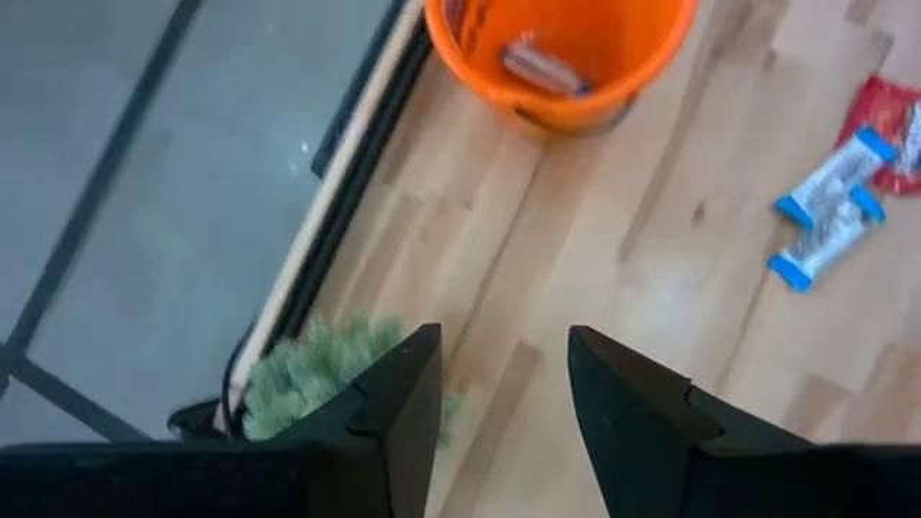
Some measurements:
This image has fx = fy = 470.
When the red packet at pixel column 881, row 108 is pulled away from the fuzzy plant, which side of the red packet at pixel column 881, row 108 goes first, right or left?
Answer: right
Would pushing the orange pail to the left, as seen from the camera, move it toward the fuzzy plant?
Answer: yes
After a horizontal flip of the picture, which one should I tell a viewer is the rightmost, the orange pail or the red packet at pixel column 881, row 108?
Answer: the orange pail
